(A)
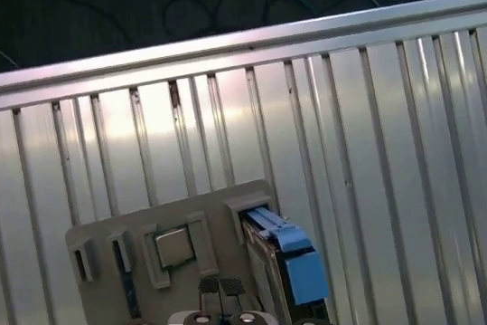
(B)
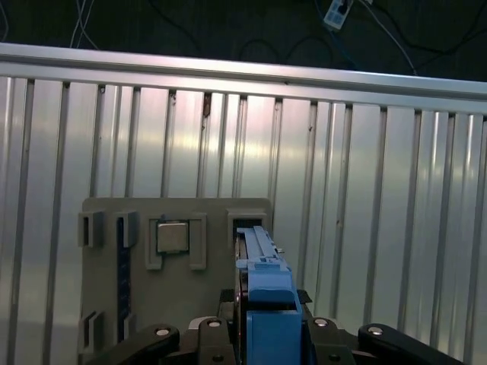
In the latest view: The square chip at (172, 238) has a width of 3.2 cm.
